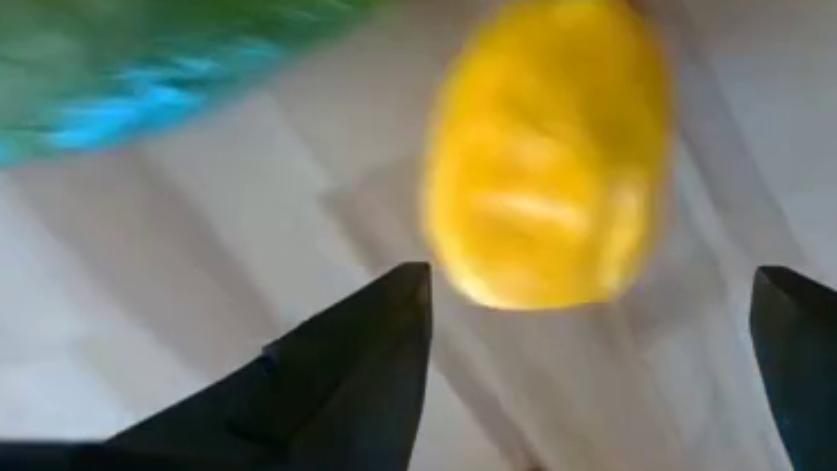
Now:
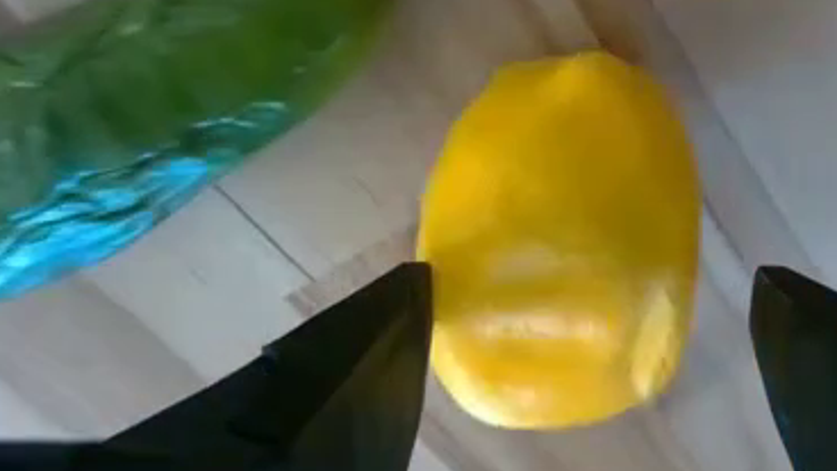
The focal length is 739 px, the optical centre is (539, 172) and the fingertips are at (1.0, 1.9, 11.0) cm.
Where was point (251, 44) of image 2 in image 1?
out of view
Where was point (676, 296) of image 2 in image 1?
[643, 195]
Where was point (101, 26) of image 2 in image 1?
out of view
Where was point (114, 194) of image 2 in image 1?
[199, 64]
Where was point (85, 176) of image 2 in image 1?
[177, 46]
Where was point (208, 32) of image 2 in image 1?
out of view
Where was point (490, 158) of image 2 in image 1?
[501, 72]
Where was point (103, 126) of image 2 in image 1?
[197, 5]
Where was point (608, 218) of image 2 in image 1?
[594, 123]
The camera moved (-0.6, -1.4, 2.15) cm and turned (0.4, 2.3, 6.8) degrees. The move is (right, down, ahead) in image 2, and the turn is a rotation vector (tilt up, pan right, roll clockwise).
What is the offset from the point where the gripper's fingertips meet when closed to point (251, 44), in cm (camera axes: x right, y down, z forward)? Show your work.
Same point in image 1: out of view, so can't triangulate
Depth by eye ≈ 10.2 cm
Right of the camera = (x - centre x) * depth / focal length = (251 - 539) * 10.2 / 739 = -4.0 cm
Down from the camera = (y - centre y) * depth / focal length = (44 - 172) * 10.2 / 739 = -1.8 cm
Offset = (right, down, depth) - fingertips = (-4.0, -1.8, 10.2) - (1.0, 1.9, 11.0) = (-5.0, -3.7, -0.8) cm
Between the fingers? no
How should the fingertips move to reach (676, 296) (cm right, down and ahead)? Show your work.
Same point in image 1: (643, 195)
Lens distortion: small
Corrected for the turn = (643, 195) rotated by (-0.4, -2.3, -6.8) degrees = (615, 189)
Disparity in y = 189 - 296 = -107 px
Pixels from centre = 189 - 172 = 17 px
Depth = (focal length * move down - pixels from centre * move ahead) / disparity = (739 * (-1.4) - 17 * 2.15) / (-107) = (-1034.6 - 36.55) / (-107) = -1071.15 / (-107) = 10.0 cm
Right of the camera = (x - centre x) * depth / focal length = (676 - 539) * 10.0 / 739 = 1.9 cm
Down from the camera = (y - centre y) * depth / focal length = (296 - 172) * 10.0 / 739 = 1.7 cm
Offset = (right, down, depth) - fingertips = (1.9, 1.7, 10.0) - (1.0, 1.9, 11.0) = (0.9, -0.2, -1.0) cm
Between the fingers? yes
